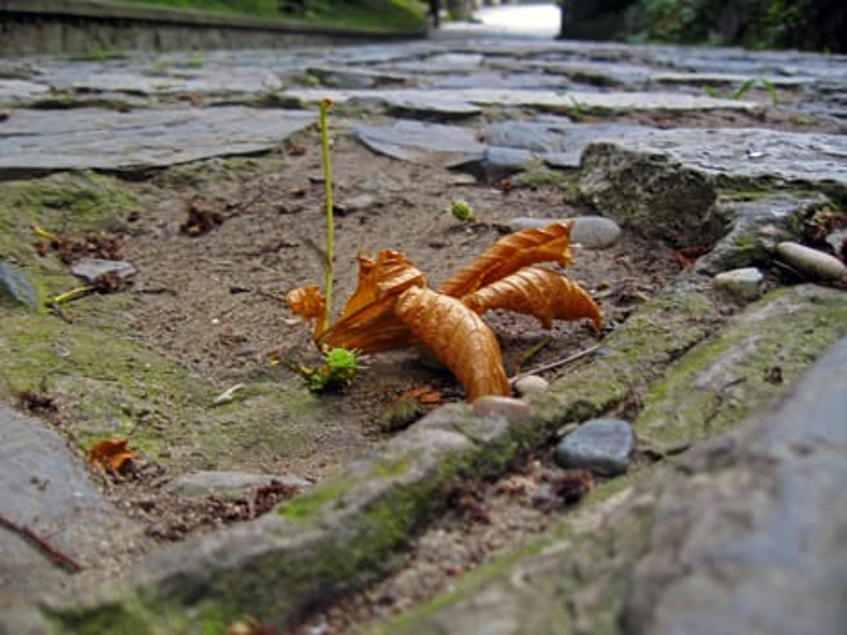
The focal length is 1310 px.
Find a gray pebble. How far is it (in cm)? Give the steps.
Position in the image: (597, 447)
Edge pixels: (554, 456), (633, 439)
Size in pixels = √((633 - 554)² + (456 - 439)²) = 81 px
True size ≈ 2.4 cm
Depth = focal length × true size / size in pixels = 1310 × 2.4 / 81 = 38.8 cm
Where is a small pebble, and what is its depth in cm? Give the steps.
Position in the image: (579, 229)
Edge pixels: (510, 222), (619, 234)
Size in pixels = √((619 - 510)² + (234 - 222)²) = 110 px
True size ≈ 4.7 cm
Depth = focal length × true size / size in pixels = 1310 × 4.7 / 110 = 56.0 cm
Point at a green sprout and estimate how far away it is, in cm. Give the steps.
Position in the image: (332, 371)
Edge pixels: (309, 383), (360, 358)
Size in pixels = √((360 - 309)² + (383 - 358)²) = 57 px
True size ≈ 2.0 cm
Depth = focal length × true size / size in pixels = 1310 × 2.0 / 57 = 46.0 cm
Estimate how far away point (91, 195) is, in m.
0.63
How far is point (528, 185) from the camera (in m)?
0.65
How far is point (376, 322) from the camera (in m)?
0.47
